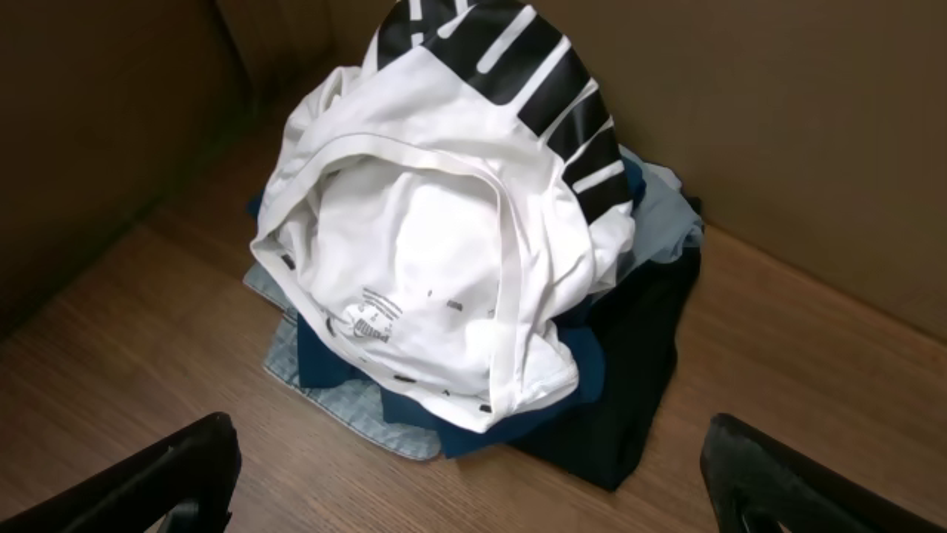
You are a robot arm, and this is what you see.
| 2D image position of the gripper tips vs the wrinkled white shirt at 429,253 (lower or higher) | Lower. |
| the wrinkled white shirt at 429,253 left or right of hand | Left. |
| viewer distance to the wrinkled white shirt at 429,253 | 0.272 m. |
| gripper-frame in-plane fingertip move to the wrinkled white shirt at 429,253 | Left: 0.025 m, down: 0.040 m. |
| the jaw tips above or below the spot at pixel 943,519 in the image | Above. |
